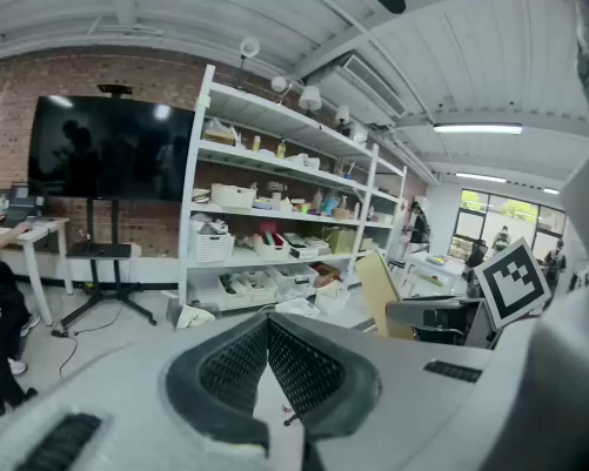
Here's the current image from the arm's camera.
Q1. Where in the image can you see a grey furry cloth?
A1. Not in the image.

Q2. how far between the surface at (310, 147) and the container located at (379, 291)
Answer in meters.
A2. About 2.27 meters.

